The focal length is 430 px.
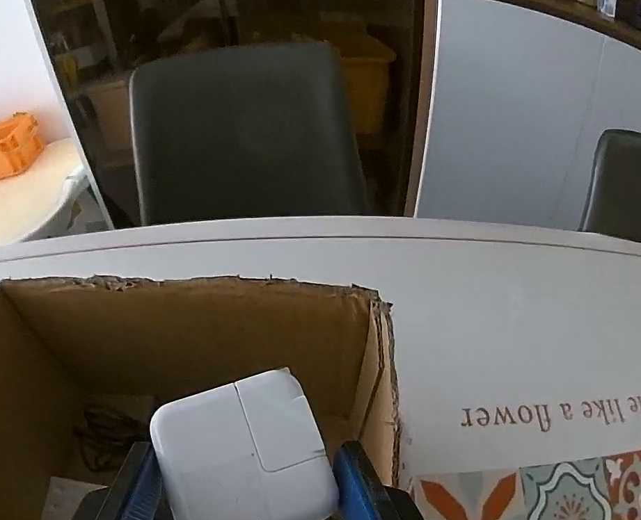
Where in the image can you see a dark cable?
(98,429)

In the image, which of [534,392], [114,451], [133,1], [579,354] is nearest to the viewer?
[114,451]

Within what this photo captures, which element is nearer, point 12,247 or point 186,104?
point 12,247

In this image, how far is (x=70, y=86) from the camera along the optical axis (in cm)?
86.4

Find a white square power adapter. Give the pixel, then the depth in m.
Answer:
[244,464], 0.096 m

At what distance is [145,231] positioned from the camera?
0.48m

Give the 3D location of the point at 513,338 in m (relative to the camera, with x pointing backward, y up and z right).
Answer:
(-0.379, -0.066, 0.187)

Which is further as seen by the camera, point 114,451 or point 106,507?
point 114,451

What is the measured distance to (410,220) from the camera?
497 millimetres

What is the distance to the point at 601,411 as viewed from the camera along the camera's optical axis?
1.060ft

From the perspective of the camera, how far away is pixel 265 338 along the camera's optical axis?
23.7 cm

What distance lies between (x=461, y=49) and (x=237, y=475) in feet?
2.87

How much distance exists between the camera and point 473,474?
28.4cm

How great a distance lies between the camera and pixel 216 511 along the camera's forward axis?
0.291ft

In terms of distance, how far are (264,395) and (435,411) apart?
0.26 m

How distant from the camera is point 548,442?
11.91 inches

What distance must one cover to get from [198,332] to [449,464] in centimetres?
21.3

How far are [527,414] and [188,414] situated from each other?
0.32 meters

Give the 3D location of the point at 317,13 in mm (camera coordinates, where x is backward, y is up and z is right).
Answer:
(-915, 598, 17)
